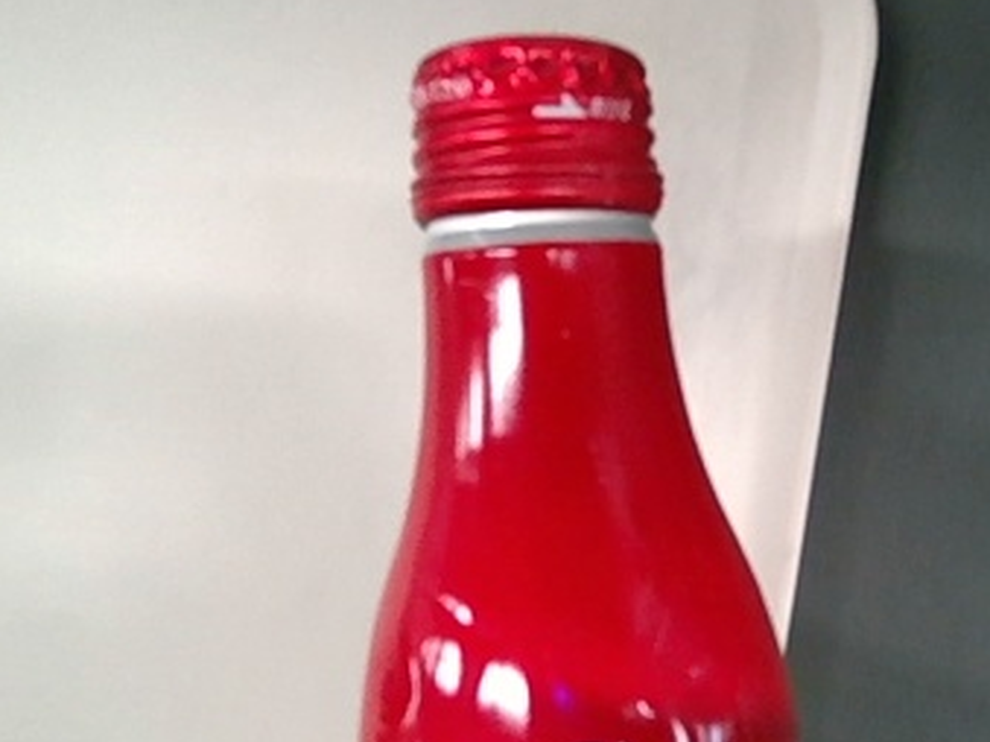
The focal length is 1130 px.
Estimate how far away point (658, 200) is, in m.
0.122
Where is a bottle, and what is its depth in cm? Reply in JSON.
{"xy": [576, 731], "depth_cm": 10.7}
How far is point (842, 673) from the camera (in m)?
0.247
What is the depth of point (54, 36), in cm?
23.6
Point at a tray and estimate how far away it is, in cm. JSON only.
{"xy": [71, 39], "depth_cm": 23.6}
